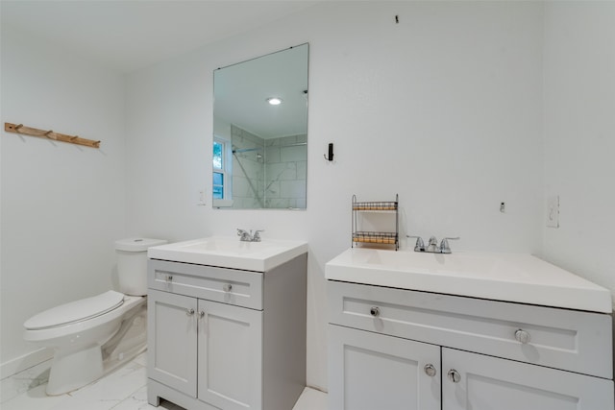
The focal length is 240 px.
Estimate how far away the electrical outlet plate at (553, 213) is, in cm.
102.4
